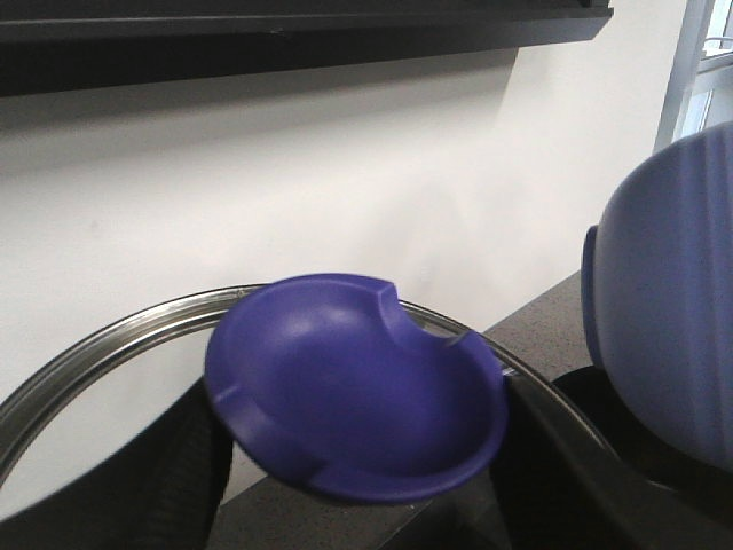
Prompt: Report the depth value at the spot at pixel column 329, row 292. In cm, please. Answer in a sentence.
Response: Seen from the camera, the spot at pixel column 329, row 292 lies at a depth of 12.9 centimetres.

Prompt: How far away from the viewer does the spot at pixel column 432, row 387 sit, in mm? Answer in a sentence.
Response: The depth of the spot at pixel column 432, row 387 is 116 millimetres.

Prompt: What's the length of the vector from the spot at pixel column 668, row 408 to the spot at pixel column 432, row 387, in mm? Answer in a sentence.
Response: The distance from the spot at pixel column 668, row 408 to the spot at pixel column 432, row 387 is 124 millimetres.

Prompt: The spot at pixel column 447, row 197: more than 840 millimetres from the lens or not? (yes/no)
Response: No

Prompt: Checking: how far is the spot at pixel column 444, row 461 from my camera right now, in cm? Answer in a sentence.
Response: From the viewpoint of this photo, the spot at pixel column 444, row 461 is 10.2 centimetres away.

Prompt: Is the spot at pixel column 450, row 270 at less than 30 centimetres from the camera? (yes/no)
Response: No

